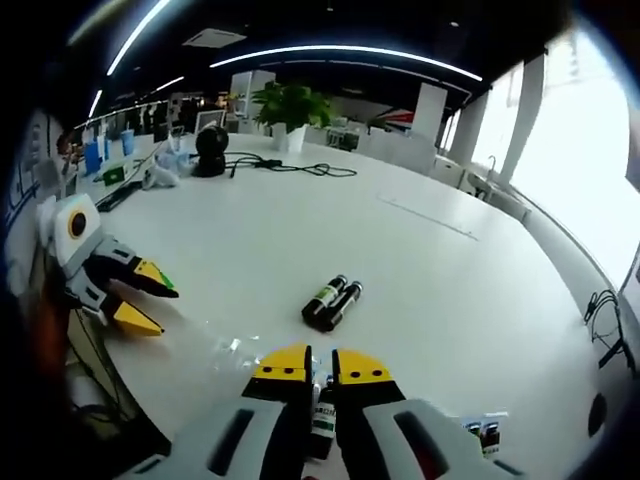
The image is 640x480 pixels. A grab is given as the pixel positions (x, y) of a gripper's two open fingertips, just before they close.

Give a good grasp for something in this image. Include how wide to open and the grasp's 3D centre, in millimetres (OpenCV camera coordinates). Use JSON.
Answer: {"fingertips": [[312, 290], [357, 317]], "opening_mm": 58, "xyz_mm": [5, 62, 219]}

